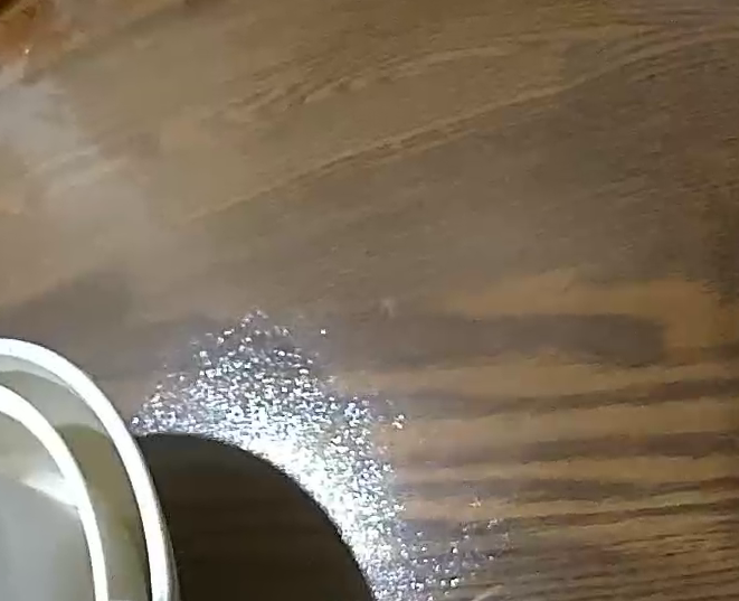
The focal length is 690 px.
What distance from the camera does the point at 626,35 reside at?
217mm

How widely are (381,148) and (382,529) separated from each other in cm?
12.0

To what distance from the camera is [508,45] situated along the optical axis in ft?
0.75

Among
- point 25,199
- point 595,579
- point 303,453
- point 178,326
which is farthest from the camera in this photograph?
point 25,199

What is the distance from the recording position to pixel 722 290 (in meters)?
0.17

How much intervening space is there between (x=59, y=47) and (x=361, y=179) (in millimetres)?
212

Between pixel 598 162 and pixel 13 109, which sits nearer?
pixel 598 162

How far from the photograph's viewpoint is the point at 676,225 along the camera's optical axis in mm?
180

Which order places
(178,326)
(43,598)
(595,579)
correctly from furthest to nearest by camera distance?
(178,326), (595,579), (43,598)

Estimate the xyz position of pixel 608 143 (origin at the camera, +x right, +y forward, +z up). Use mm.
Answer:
(73, 198, 49)

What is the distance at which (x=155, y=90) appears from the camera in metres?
0.27

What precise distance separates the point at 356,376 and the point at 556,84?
0.385 feet

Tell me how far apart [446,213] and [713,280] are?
7.8 centimetres

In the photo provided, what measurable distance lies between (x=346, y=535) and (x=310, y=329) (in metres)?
0.06

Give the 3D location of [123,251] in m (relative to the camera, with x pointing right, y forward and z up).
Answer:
(-0.086, 0.233, 0.019)

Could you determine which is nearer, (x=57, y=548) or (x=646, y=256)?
(x=57, y=548)

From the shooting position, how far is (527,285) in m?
0.18

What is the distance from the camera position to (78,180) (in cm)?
26.1

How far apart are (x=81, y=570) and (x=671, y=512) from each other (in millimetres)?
131

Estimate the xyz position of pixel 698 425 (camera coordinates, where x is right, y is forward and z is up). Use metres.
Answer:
(0.082, 0.154, -0.026)

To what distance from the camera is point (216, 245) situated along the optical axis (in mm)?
221

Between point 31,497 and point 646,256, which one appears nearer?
point 31,497

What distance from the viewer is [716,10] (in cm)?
21.3
